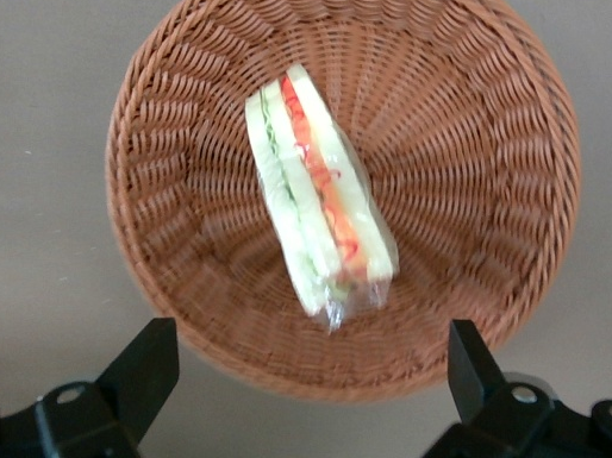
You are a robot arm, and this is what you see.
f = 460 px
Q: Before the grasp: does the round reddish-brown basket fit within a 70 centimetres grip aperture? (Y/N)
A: Y
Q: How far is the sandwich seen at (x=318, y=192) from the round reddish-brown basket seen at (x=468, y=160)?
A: 13.1 centimetres
